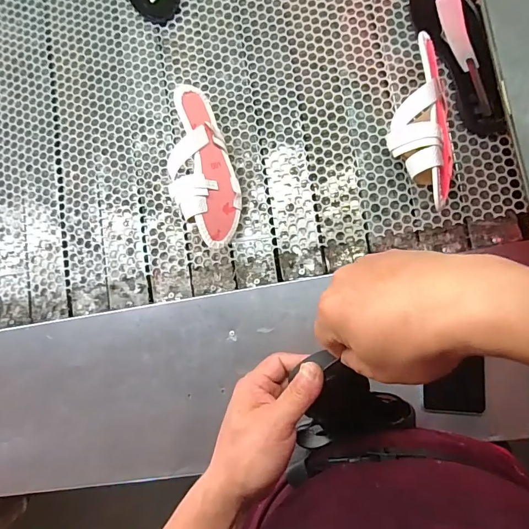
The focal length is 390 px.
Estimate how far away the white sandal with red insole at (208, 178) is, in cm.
55.2
